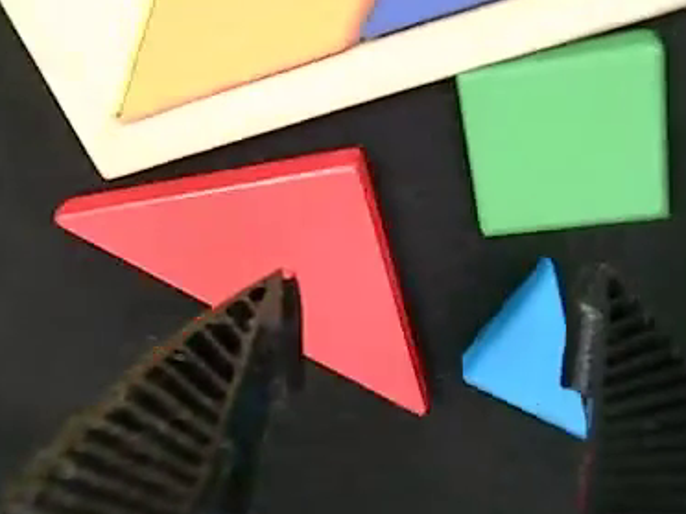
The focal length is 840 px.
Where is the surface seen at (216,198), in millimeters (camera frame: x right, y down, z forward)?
(-27, -13, 178)

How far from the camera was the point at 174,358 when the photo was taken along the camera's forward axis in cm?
11.1

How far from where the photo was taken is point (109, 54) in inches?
6.44

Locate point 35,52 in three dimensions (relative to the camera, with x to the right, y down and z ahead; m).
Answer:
(-0.061, -0.041, 0.164)

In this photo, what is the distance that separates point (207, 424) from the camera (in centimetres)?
10.1

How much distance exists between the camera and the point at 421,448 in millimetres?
225

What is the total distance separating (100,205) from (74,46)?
0.04m

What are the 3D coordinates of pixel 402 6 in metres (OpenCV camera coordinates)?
(0.011, -0.047, 0.155)

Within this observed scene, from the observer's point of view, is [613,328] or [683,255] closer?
[613,328]

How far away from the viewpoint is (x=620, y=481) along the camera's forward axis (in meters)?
0.09

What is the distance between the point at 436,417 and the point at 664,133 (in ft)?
0.30

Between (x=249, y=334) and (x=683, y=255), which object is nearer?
(x=249, y=334)

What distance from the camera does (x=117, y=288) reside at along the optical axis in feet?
0.66

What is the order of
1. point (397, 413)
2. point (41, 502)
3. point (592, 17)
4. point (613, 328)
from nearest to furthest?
point (41, 502), point (613, 328), point (592, 17), point (397, 413)

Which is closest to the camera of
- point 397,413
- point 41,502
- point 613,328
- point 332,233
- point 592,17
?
point 41,502

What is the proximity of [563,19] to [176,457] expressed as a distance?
10.7cm

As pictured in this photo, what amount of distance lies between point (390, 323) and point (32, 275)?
85mm

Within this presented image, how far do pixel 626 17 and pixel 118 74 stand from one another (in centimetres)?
9.9

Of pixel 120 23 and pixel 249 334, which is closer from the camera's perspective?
pixel 249 334

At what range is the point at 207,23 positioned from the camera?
0.521 feet

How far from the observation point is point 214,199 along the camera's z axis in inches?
7.04

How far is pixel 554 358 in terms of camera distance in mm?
199

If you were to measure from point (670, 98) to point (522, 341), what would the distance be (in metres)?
0.06
